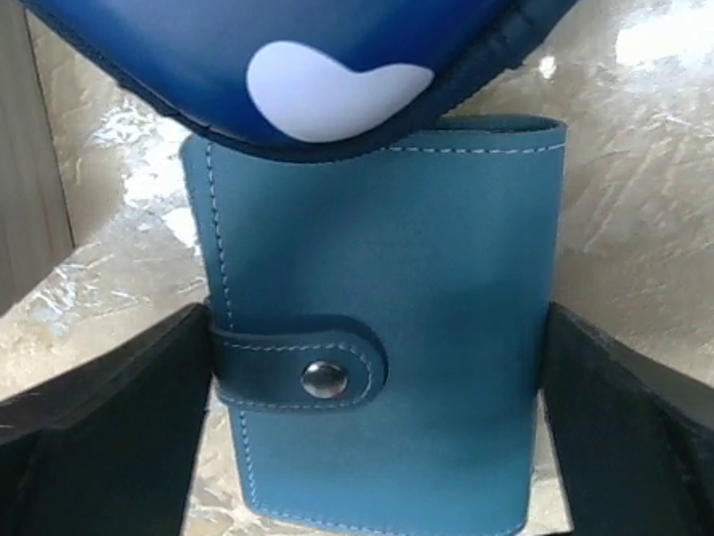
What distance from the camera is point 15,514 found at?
0.063 metres

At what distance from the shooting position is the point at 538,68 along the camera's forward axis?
0.396ft

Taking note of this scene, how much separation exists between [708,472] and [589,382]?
0.125 feet

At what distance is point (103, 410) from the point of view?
8.6 centimetres

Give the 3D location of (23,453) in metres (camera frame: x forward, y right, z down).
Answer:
(0.066, -0.034, 0.019)

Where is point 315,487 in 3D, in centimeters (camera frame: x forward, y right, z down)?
(14.4, -0.9, 4.9)

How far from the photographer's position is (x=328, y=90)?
0.089 m

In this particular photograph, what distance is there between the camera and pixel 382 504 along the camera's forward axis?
0.141 m

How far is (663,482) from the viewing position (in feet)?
0.242

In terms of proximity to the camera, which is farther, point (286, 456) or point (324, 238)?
point (286, 456)

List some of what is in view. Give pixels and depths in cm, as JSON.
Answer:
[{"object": "teal snap wallet", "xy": [403, 251], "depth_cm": 11.5}]

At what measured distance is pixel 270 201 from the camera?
0.116 m

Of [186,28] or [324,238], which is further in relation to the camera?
[324,238]

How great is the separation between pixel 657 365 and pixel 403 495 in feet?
0.211

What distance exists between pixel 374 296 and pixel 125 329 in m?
0.080

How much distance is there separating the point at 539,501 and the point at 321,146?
132 mm

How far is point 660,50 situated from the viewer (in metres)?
0.116

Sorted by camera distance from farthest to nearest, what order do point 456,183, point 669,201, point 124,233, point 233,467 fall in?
point 233,467
point 124,233
point 669,201
point 456,183
